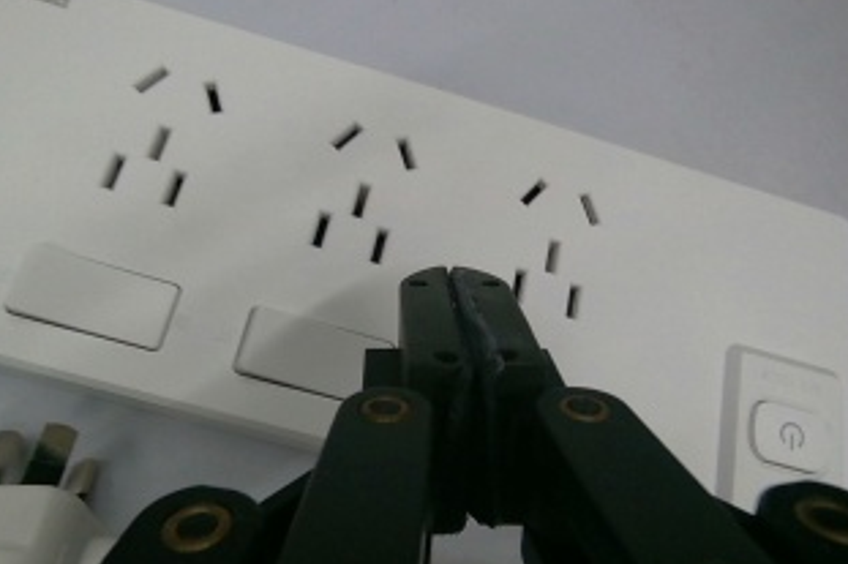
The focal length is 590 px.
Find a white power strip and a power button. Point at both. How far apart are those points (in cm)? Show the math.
White power strip: at (164, 192), depth ≈ 12.1 cm
Power button: at (789, 429), depth ≈ 12.8 cm
Offset in the image plane ≈ 14.2 cm
Depth offset = 12.8 - 12.1 = 0.7 cm
Total distance = sqrt(offset in the image plane^2 + depth offset^2) = sqrt(14.2^2 + 0.7^2) = 14.2 cm
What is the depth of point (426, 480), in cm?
6.2
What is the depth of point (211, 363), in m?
0.114
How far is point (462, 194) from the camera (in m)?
0.132
